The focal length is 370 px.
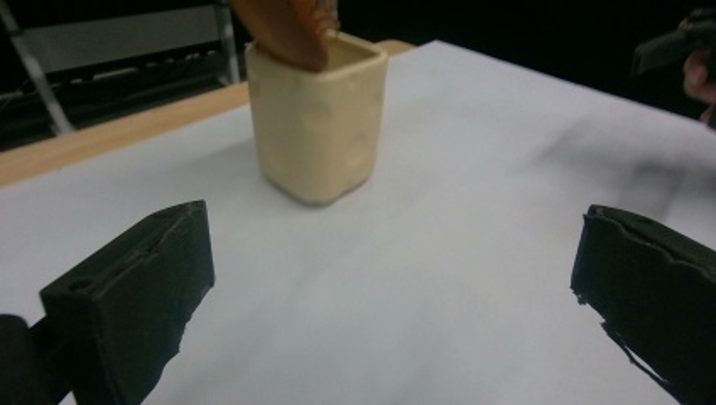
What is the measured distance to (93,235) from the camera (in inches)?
10.27

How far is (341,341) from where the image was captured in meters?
0.214

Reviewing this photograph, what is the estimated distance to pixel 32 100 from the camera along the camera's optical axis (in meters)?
1.548

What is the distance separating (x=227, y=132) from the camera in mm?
382

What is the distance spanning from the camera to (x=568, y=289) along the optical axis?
0.255 metres

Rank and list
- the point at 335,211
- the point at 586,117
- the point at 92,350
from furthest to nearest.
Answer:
the point at 586,117 → the point at 335,211 → the point at 92,350

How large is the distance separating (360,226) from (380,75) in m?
0.115

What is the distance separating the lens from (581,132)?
0.436 m

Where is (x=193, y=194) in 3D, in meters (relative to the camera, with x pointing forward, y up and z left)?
(0.303, 0.007, 0.136)

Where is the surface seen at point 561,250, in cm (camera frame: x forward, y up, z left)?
(28.3, -3.7, -15.8)

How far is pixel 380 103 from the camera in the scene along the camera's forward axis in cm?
28.1

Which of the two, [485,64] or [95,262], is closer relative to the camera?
[95,262]

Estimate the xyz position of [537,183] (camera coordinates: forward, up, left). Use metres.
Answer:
(0.350, 0.019, -0.172)

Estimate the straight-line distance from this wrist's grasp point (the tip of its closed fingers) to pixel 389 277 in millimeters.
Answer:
145

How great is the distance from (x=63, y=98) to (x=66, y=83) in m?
0.112

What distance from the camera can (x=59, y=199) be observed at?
0.940ft

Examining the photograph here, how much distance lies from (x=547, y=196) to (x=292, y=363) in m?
0.267

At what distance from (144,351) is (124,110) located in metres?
1.868

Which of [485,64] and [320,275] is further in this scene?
[485,64]

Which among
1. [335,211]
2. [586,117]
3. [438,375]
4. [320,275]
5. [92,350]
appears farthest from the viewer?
[586,117]

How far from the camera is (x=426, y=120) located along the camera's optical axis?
43.2 centimetres

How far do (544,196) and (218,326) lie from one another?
0.956 feet

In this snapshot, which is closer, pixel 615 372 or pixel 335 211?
pixel 615 372

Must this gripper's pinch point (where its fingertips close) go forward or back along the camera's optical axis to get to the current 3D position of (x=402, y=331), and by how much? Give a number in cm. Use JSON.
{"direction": "forward", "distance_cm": 10.8}

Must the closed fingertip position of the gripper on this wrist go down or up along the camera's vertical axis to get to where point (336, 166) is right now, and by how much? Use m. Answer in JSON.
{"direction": "up", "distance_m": 0.035}

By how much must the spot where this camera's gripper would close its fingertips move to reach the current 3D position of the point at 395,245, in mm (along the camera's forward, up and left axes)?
(162, -24, -19)

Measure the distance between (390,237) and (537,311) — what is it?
0.112m
